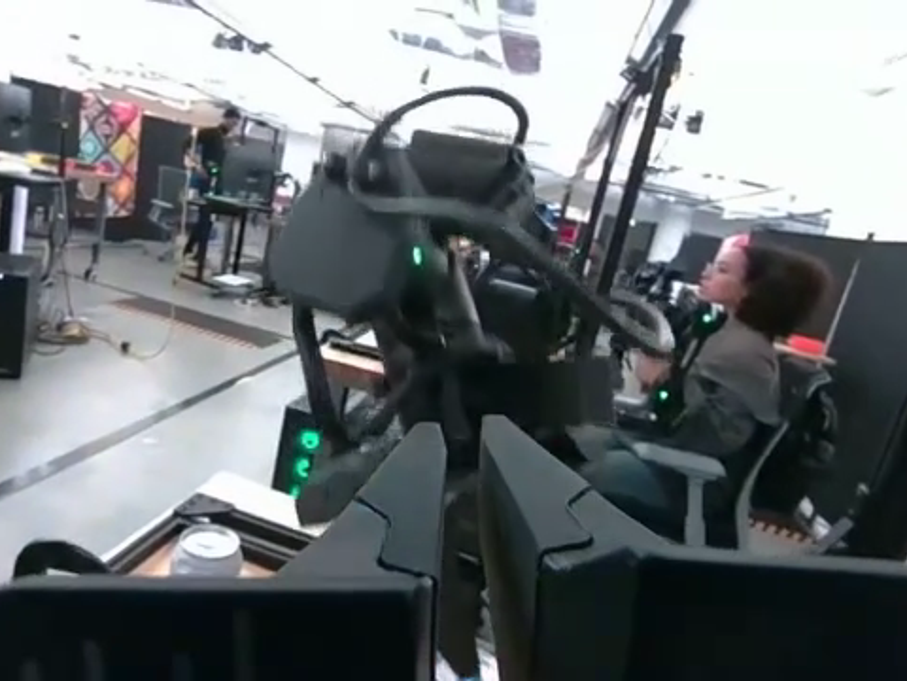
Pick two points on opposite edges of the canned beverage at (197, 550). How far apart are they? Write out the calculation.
Physical size ≈ 5.9 cm
Endpoints: (174, 550), (240, 550)
Apparent size = 240 - 174 = 66 px
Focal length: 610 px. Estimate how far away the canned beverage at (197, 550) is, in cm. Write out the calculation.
Depth = focal length · physical size / apparent size = 610 · 5.9 / 66 = 54.5 cm
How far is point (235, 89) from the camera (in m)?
5.545
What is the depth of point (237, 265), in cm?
599.8
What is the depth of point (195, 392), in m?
3.598
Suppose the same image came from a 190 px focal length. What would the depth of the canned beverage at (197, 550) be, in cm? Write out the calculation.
Depth = focal length · physical size / apparent size = 190 · 5.9 / 66 = 17.0 cm
